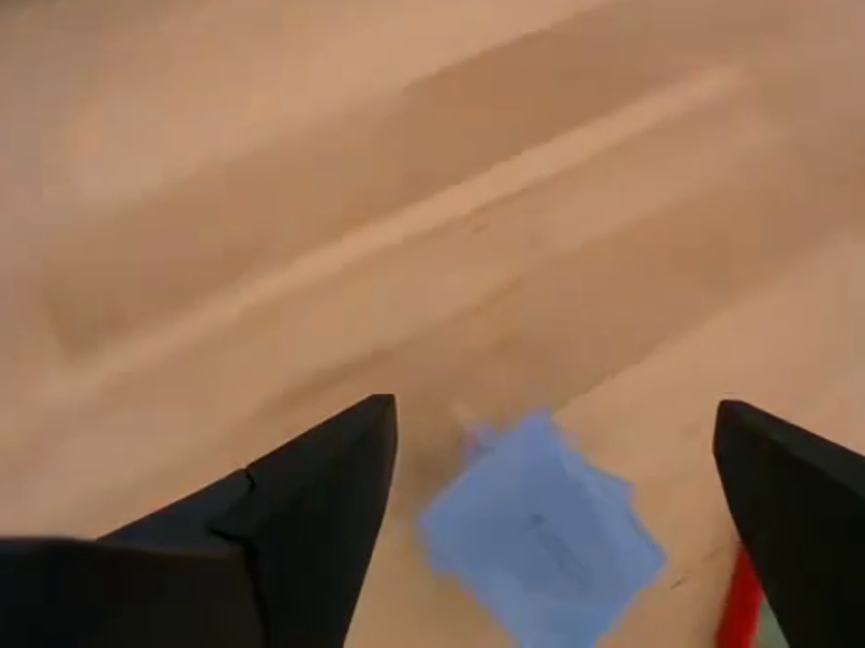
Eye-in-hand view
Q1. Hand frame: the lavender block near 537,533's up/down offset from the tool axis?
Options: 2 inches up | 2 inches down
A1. 2 inches down

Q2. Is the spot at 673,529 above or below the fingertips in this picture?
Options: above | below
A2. below

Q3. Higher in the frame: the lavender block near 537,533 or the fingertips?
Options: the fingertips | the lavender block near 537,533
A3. the fingertips

